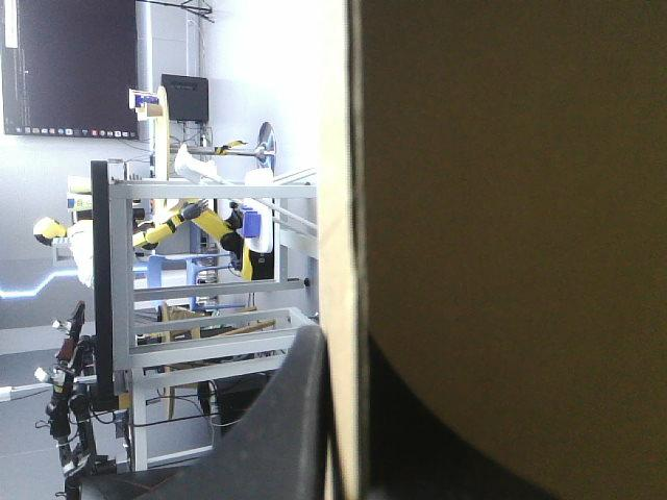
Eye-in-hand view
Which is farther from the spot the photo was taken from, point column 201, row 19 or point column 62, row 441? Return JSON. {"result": "point column 201, row 19"}
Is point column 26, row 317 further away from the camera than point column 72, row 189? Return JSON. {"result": true}
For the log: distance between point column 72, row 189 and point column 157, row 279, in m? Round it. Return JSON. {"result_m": 1.9}
